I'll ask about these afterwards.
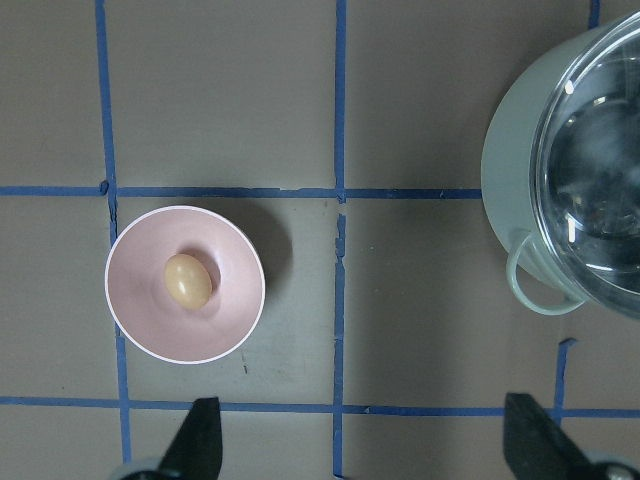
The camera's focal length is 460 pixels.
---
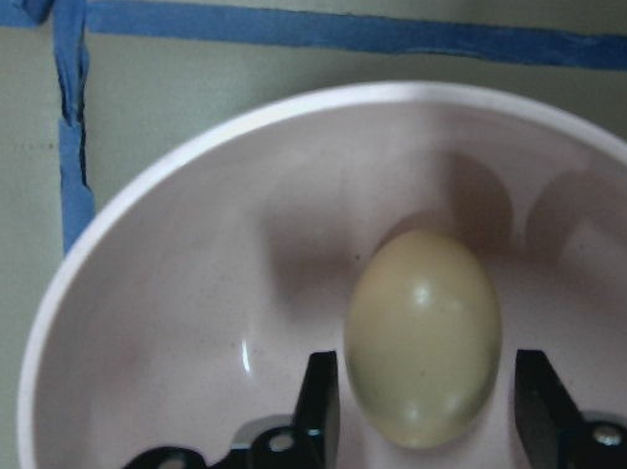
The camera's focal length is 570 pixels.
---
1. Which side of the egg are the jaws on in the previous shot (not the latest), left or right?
right
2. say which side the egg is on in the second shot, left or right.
right
